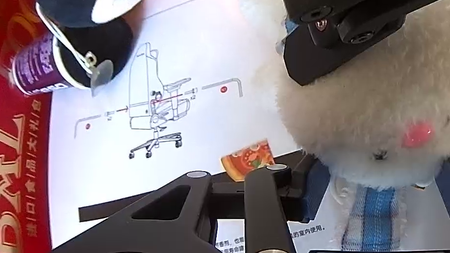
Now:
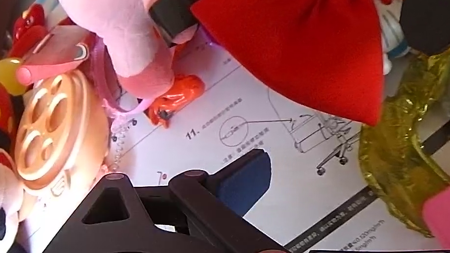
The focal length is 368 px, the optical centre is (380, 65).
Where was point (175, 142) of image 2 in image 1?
out of view
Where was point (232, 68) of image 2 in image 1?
out of view
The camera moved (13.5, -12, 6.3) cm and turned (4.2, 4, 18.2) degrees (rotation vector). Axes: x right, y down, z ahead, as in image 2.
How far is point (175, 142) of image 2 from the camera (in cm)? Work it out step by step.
In image 1: out of view, so can't triangulate
Depth by eye ≈ 22.2 cm
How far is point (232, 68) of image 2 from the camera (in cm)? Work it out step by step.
In image 1: out of view, so can't triangulate
Depth by eye ≈ 24.9 cm
